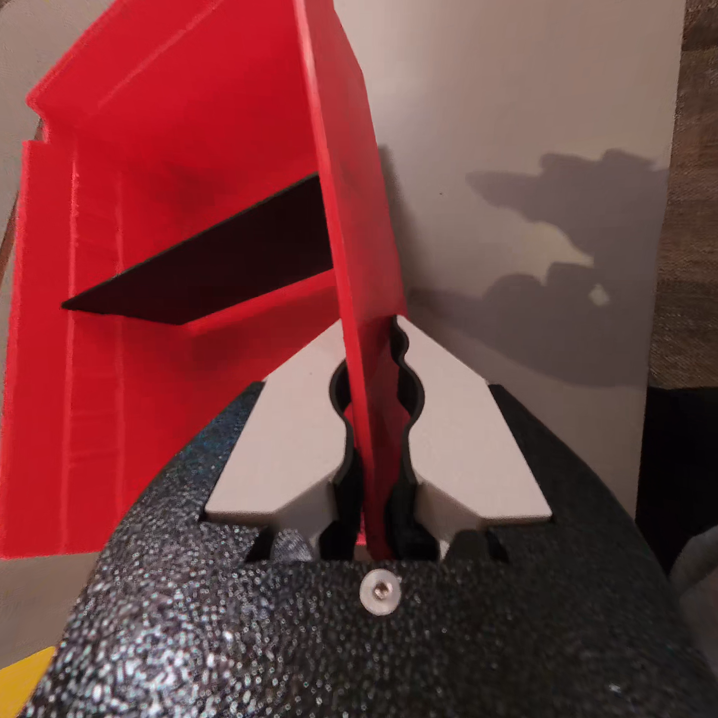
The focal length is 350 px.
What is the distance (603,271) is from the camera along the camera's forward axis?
19.3 cm

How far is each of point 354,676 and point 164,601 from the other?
0.030 meters

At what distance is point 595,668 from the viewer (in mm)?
42

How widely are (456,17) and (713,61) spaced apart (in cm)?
99.2

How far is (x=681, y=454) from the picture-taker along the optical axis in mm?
244

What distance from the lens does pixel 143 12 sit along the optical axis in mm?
193

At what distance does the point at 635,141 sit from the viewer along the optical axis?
196 millimetres

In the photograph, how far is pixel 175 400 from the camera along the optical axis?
0.860 ft

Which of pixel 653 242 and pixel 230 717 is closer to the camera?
pixel 230 717

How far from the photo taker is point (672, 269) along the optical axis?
0.722 m

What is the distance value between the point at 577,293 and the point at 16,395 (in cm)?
31.6

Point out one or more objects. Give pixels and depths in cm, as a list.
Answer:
- red bin (178, 215): 29.5 cm

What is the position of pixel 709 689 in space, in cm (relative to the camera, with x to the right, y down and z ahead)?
(4.5, 4.2, 4.3)

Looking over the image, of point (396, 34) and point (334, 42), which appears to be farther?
point (396, 34)

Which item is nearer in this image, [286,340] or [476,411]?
[476,411]

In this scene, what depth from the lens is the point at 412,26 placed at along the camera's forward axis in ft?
0.846

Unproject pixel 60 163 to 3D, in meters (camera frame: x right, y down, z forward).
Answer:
(-0.197, -0.130, 0.239)

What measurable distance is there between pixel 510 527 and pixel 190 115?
306mm
